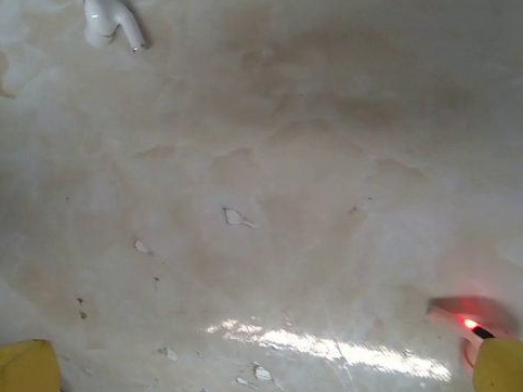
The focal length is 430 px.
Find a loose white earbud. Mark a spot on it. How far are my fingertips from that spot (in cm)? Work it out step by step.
Where the fingertips would meet: at (267, 360), depth ≈ 9.3 cm
Loose white earbud: at (110, 24), depth ≈ 19.2 cm
Forward = object depth - fingertip depth = 19.2 - 9.3 = 9.9 cm
Right of the fingertips ≈ -7.0 cm
Down from the fingertips ≈ -11.5 cm
Distance = √(forward² + right² + down²) = √(9.9² + (-7.0)² + (-11.5)²) = 16.7 cm
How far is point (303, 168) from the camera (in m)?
0.174
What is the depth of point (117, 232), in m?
0.210
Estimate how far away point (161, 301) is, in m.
0.206
